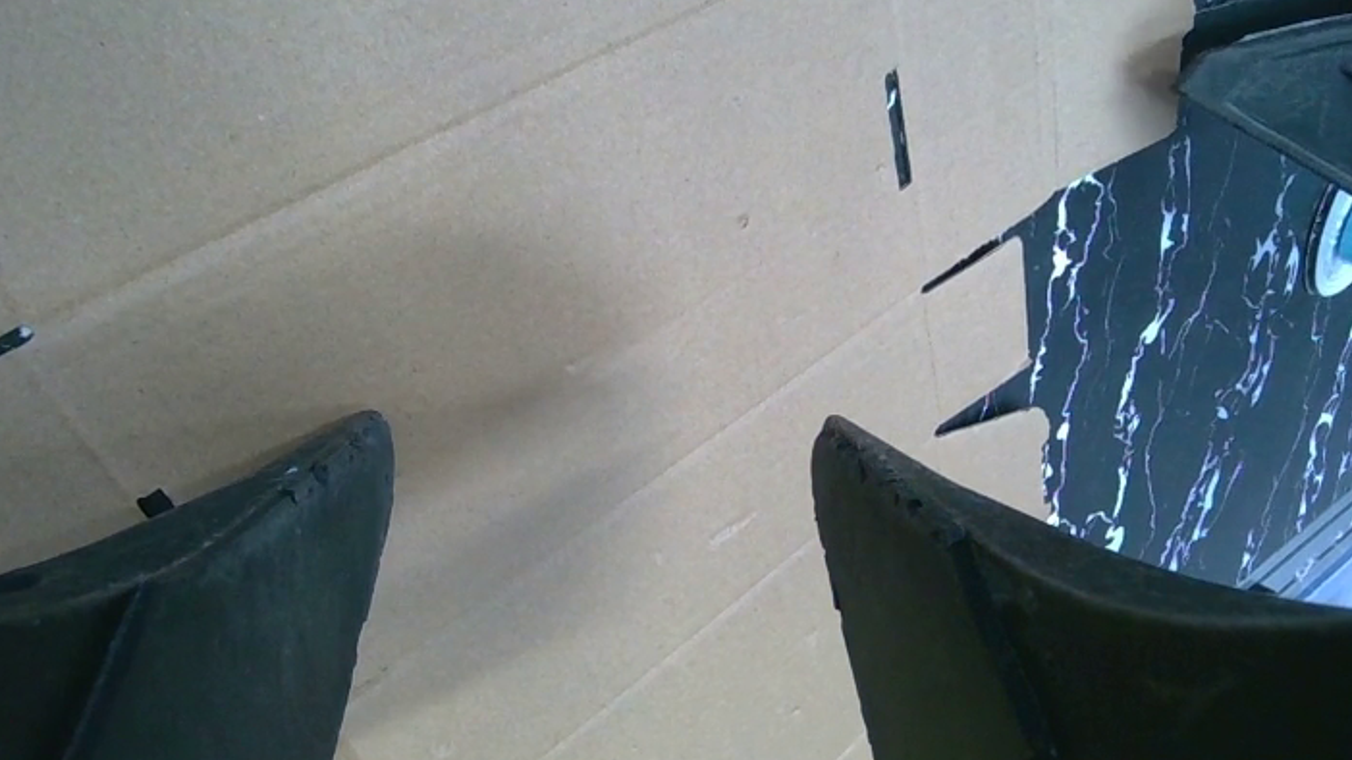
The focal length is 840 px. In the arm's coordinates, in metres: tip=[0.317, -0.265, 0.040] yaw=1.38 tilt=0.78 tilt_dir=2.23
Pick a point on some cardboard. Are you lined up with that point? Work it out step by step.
Cardboard: at (407, 139)
Spot straight below the gripper: (539, 389)
Error right in the image: about -0.024 m
Error up in the image: about 0.050 m
Image right, in the arm's axes = (cos(yaw), sin(yaw)) = (cos(1.38), sin(1.38)) = (0.190, 0.982)
Image up, in the arm's axes = (-sin(yaw), cos(yaw)) = (-0.982, 0.190)
Move = error right * image right + error up * image up = -0.024 * (0.190, 0.982) + 0.050 * (-0.982, 0.190) = (-0.054, -0.014) m
New position = tip + move = (0.317, -0.265) + (-0.054, -0.014) = (0.263, -0.279) m
Distance to move = sqrt((-0.054)^2 + (-0.014)^2) = 0.056 m
Lined up (within 0.02 m)? 0.056 >= 0.02, so no
